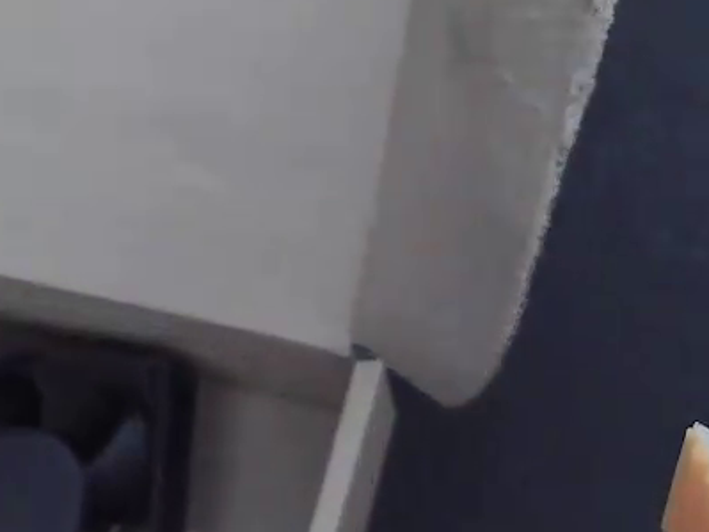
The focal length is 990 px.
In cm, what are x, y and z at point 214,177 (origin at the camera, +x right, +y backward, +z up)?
(-3.3, -23.3, 2.1)

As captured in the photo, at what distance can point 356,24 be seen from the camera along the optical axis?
0.722 ft

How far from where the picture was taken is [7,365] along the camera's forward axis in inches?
12.07

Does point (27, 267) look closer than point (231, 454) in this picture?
Yes

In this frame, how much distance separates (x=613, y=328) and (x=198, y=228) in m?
0.157

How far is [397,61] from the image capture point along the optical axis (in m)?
0.219

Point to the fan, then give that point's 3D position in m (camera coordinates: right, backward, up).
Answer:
(48, 500), at (-0.094, -0.285, -0.072)

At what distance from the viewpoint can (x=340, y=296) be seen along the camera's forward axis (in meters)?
0.230

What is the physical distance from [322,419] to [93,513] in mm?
81

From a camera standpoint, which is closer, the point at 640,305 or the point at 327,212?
the point at 327,212

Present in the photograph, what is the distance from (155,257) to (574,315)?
153 millimetres

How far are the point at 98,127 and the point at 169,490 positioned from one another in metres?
0.122

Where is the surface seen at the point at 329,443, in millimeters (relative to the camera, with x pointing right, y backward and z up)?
(-8, -315, -58)

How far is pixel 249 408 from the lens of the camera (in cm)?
32.1

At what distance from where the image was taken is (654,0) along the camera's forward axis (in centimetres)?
36.5

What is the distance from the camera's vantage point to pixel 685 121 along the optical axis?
1.137ft

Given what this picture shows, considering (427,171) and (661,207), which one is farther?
(661,207)

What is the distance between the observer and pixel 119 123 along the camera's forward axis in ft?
0.774
